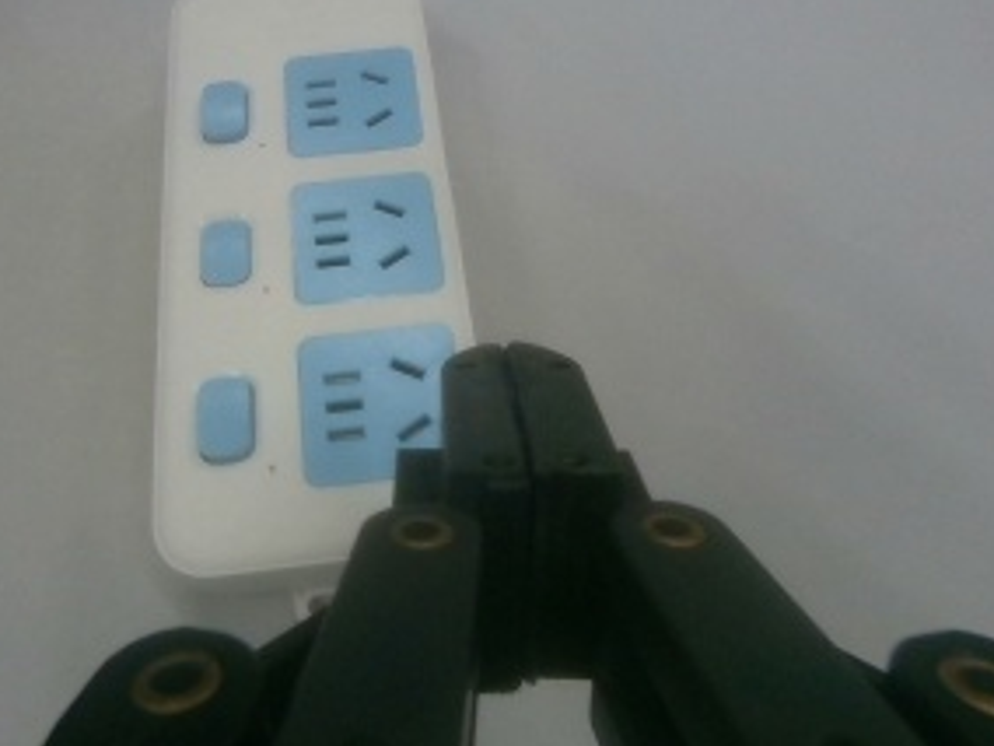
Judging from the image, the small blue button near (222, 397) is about 2 centimeters long.
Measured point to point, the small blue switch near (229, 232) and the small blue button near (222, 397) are 4 centimeters apart.
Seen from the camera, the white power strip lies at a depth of 17 centimeters.
